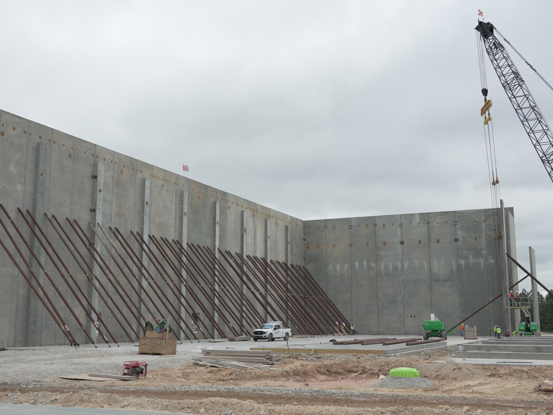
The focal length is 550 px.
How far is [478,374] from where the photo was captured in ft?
57.1

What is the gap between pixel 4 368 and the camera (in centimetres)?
1541

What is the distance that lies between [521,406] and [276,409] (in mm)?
4588

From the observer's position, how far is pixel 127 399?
10.5 metres

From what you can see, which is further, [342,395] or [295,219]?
[295,219]

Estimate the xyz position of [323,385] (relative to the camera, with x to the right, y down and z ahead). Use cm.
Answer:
(135, 507, 1580)

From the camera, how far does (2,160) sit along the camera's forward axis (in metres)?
24.5

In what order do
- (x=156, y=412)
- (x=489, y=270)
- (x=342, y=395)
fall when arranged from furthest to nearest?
(x=489, y=270)
(x=342, y=395)
(x=156, y=412)

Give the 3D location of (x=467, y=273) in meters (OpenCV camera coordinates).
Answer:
(15.38, 5.32, 44.87)

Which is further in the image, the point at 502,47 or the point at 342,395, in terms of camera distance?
the point at 502,47

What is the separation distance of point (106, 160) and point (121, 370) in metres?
16.6

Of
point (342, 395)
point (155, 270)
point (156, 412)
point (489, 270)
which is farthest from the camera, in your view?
point (489, 270)

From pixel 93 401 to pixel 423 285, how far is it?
39.1 m

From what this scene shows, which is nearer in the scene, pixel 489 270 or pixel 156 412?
pixel 156 412

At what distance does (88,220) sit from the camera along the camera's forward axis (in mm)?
28880

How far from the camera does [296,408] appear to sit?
32.2 ft

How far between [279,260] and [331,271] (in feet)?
17.6

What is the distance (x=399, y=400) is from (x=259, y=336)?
2220cm

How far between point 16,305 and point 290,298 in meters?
23.9

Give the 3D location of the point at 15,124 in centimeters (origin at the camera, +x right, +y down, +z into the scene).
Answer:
(-1204, -382, 2541)

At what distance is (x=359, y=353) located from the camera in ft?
74.3

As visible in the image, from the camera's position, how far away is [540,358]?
22.8 metres

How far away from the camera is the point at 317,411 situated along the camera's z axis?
9.46 meters
